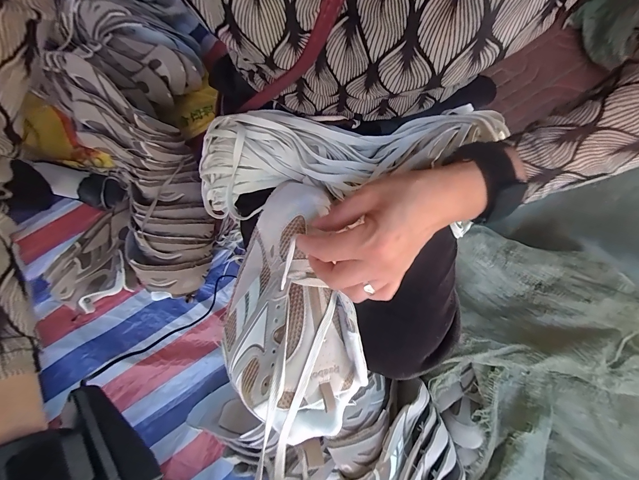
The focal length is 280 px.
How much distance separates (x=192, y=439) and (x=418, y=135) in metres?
0.836

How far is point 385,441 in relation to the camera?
1.558 feet

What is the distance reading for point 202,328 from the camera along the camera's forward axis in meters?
0.747

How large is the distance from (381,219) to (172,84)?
30.82 inches

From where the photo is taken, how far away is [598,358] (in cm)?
44.2

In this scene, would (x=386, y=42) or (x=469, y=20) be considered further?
(x=386, y=42)

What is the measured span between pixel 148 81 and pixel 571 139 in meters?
0.856

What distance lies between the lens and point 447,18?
0.147 meters

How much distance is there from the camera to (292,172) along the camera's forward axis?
31.4 cm

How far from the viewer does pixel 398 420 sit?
0.494 meters

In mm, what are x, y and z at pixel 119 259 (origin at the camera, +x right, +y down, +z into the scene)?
(-513, 51, 719)

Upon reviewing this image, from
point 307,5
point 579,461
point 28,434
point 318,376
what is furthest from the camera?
point 579,461

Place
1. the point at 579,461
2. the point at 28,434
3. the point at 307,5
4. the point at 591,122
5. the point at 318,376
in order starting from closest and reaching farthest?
1. the point at 28,434
2. the point at 307,5
3. the point at 591,122
4. the point at 318,376
5. the point at 579,461

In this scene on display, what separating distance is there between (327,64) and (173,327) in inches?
30.77

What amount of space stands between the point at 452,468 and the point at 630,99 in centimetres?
57.4

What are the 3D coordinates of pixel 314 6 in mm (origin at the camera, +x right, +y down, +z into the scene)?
(-3, -135, 162)

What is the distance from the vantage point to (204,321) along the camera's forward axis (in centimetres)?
74.6

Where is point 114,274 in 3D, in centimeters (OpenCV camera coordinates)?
(-51.5, 8.8, 70.3)

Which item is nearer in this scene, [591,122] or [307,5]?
[307,5]

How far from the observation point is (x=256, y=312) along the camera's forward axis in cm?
26.7

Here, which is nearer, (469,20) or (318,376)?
(469,20)

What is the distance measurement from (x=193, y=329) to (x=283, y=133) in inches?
25.56

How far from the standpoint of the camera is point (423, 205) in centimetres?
20.3
